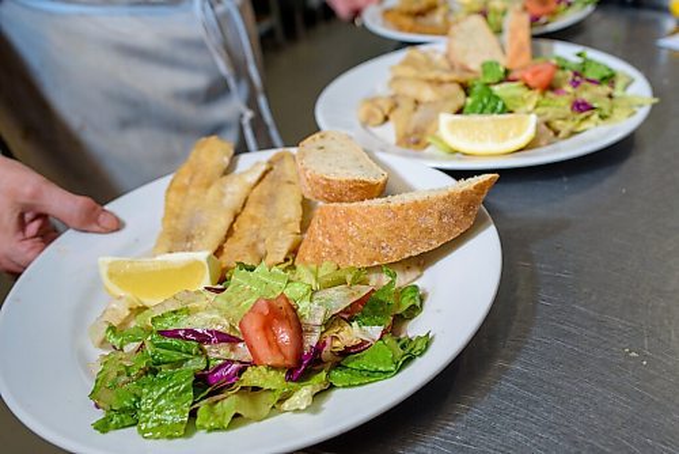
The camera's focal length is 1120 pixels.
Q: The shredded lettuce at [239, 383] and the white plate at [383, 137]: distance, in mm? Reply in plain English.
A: The distance separating the shredded lettuce at [239, 383] and the white plate at [383, 137] is roughly 307 millimetres.
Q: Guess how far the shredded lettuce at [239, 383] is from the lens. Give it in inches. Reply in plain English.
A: Relative to the camera, the shredded lettuce at [239, 383] sits at a depth of 21.3 inches.
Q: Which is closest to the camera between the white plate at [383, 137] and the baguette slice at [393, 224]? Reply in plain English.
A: Of the white plate at [383, 137] and the baguette slice at [393, 224], the lower depth value goes to the baguette slice.
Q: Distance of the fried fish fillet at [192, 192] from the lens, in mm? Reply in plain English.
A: Along the camera's viewing axis, the fried fish fillet at [192, 192] is 708 millimetres out.
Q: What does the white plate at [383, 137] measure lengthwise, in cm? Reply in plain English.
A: Physically, the white plate at [383, 137] is about 24.0 centimetres in length.
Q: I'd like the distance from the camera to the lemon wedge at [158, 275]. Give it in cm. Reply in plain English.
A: In this image, the depth of the lemon wedge at [158, 275] is roughly 63.3 centimetres.
